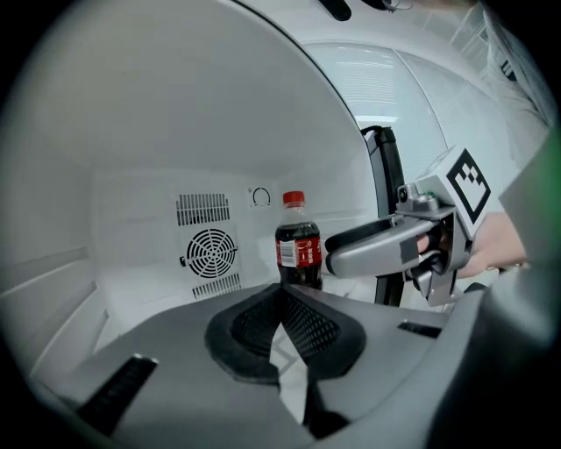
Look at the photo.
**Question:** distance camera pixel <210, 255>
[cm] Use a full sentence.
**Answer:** The distance from the camera to pixel <210, 255> is 19.6 cm.

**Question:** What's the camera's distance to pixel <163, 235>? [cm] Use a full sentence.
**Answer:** The distance from the camera to pixel <163, 235> is 15.1 cm.

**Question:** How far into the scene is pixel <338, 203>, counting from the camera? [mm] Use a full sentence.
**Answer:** The depth of pixel <338, 203> is 218 mm.

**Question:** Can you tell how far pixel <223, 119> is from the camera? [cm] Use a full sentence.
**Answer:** The z-distance from the camera to pixel <223, 119> is 10.6 cm.

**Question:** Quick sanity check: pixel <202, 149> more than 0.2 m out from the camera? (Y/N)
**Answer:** N

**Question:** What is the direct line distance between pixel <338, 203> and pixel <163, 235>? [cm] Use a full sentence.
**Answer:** The distance from pixel <338, 203> to pixel <163, 235> is 28.0 cm.

